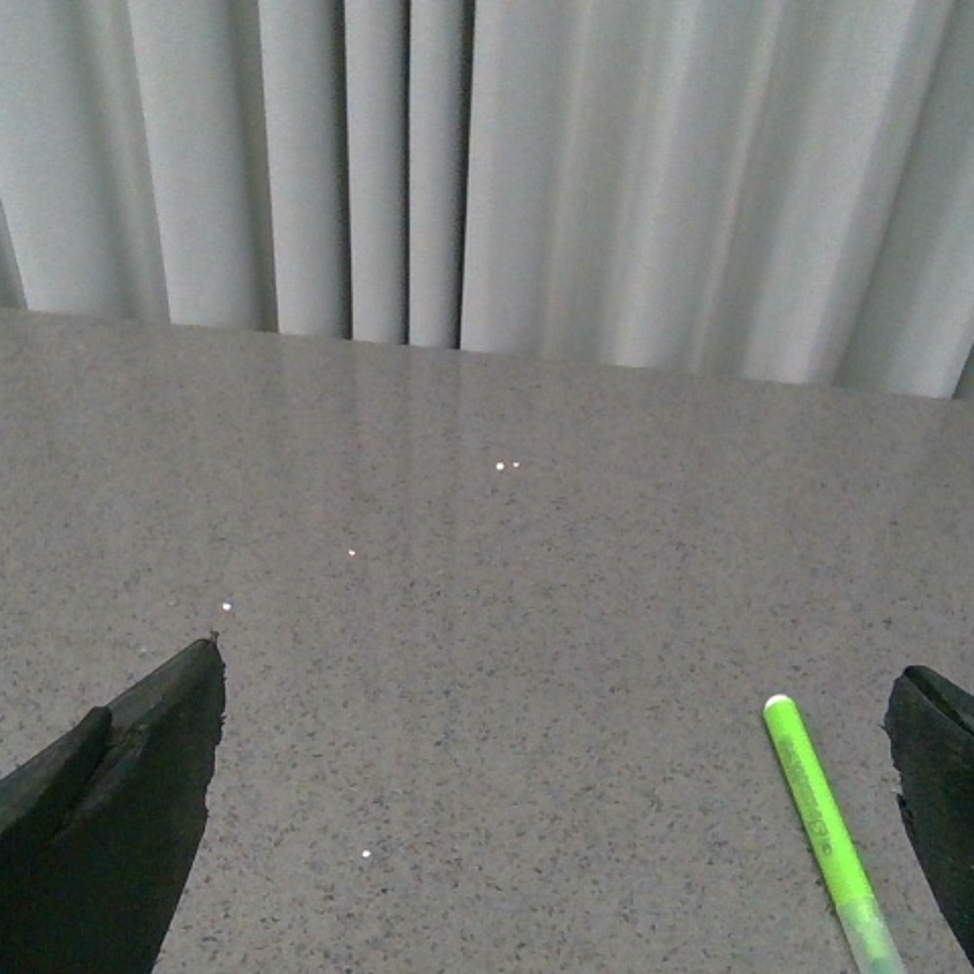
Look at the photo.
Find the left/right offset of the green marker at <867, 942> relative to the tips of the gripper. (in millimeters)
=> Right by 129 millimeters.
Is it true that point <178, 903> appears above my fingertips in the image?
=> No.
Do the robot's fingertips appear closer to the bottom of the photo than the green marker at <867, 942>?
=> No.
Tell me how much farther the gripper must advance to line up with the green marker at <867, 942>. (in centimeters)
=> Approximately 8.9 centimeters.
